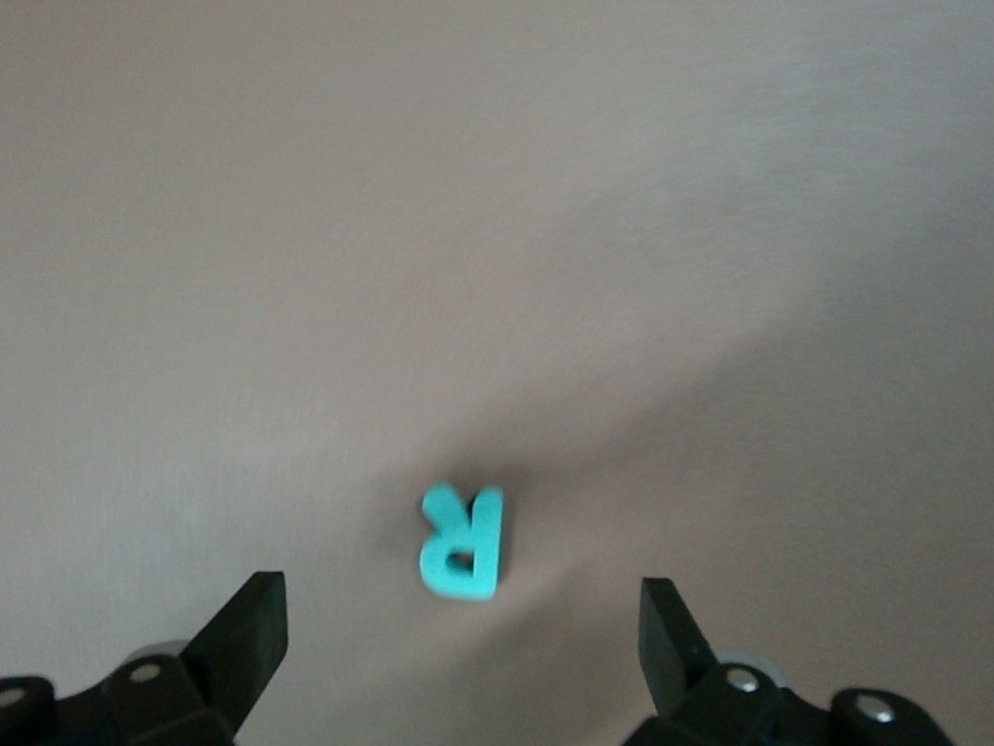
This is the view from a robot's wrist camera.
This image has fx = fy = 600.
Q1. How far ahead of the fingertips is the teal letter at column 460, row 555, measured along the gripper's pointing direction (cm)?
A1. I'd say 3.5 cm.

